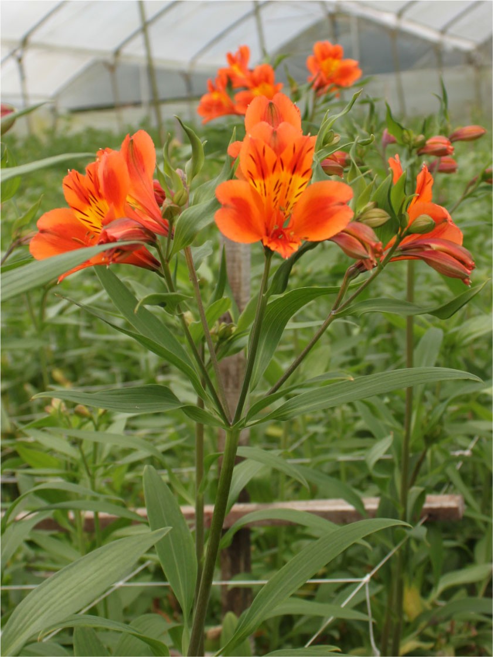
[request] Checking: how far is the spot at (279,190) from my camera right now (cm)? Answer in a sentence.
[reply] Seen from the camera, the spot at (279,190) lies at a depth of 45.0 cm.
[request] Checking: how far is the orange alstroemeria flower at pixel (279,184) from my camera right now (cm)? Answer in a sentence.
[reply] Seen from the camera, the orange alstroemeria flower at pixel (279,184) lies at a depth of 44.9 cm.
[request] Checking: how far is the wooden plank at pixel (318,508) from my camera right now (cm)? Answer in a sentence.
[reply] Seen from the camera, the wooden plank at pixel (318,508) lies at a depth of 70.4 cm.
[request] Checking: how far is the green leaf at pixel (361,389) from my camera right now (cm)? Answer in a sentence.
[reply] Seen from the camera, the green leaf at pixel (361,389) lies at a depth of 46.5 cm.
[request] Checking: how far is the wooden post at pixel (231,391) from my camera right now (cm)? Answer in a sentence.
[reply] Seen from the camera, the wooden post at pixel (231,391) lies at a depth of 70.1 cm.
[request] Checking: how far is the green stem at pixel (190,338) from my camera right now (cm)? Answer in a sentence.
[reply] Seen from the camera, the green stem at pixel (190,338) lies at a depth of 48.1 cm.
